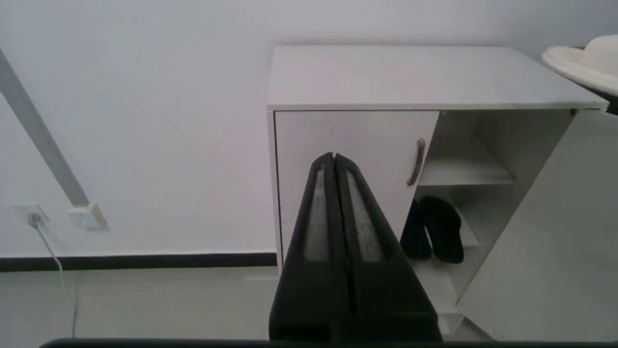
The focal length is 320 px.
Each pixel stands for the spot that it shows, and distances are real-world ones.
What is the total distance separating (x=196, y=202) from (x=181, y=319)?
0.375 metres

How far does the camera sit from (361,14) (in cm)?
61.8

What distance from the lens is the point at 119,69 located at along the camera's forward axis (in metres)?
0.654

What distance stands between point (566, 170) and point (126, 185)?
98.3cm

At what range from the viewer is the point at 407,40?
0.653 metres

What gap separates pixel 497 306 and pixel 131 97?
3.205 ft

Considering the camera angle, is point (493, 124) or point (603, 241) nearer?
point (603, 241)

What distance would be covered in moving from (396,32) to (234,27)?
0.327 m

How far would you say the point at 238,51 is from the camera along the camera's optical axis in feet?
2.121

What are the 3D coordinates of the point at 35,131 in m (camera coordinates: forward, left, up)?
(0.722, 0.632, 0.107)

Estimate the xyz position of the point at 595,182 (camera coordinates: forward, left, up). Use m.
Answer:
(0.503, -0.463, -0.006)

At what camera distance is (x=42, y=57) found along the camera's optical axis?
24.92 inches

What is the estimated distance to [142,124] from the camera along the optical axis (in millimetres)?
736

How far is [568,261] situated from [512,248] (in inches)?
3.70

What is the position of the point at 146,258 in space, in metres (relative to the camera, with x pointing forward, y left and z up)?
(1.032, 0.534, -0.264)

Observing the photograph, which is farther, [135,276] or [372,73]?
[135,276]

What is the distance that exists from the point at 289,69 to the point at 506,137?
482mm

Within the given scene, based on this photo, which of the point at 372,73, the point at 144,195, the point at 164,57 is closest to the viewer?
the point at 372,73

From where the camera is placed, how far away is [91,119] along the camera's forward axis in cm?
72.1

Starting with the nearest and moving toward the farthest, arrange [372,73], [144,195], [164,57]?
[372,73]
[164,57]
[144,195]

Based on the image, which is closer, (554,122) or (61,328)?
(554,122)

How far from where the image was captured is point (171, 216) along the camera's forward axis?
36.53 inches

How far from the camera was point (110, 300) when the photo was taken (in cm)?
99.5
